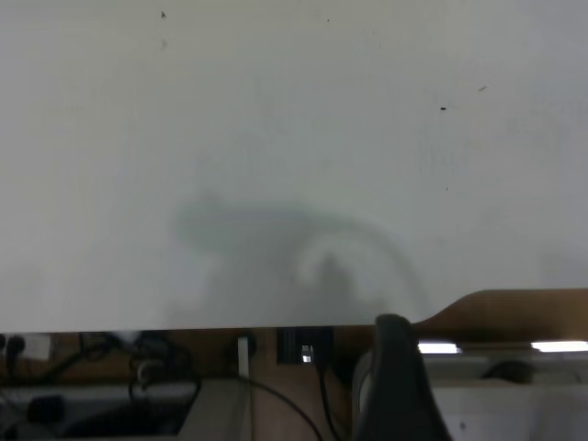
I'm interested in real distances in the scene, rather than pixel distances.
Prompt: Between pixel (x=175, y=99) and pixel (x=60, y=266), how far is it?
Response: 148 millimeters

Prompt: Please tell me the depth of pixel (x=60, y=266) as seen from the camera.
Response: 413 millimeters

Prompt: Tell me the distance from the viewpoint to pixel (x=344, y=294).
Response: 418 millimeters

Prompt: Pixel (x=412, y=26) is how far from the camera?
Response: 411 millimeters

